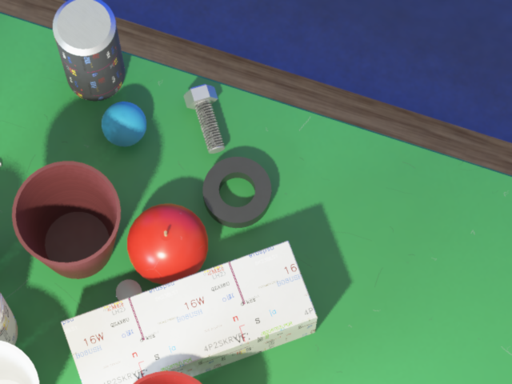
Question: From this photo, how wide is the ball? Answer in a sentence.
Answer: The width of the ball is 0.04 m.

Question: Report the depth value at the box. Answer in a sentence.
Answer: Measured from the camera, the box is 1.65 m away.

